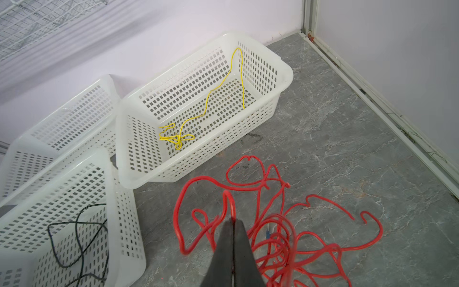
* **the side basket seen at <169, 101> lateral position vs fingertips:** 6.6 in left
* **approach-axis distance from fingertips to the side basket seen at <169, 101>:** 15.1 in
